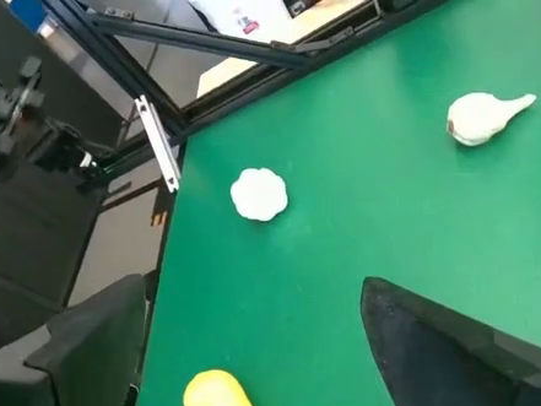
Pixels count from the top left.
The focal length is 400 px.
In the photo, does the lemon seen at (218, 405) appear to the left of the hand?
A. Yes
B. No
A
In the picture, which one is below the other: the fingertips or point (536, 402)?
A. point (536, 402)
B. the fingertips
A
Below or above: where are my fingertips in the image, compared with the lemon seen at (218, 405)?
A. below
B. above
B
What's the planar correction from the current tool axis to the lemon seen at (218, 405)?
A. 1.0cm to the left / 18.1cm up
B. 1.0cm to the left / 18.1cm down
B
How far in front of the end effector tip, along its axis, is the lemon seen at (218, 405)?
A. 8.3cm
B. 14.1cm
B
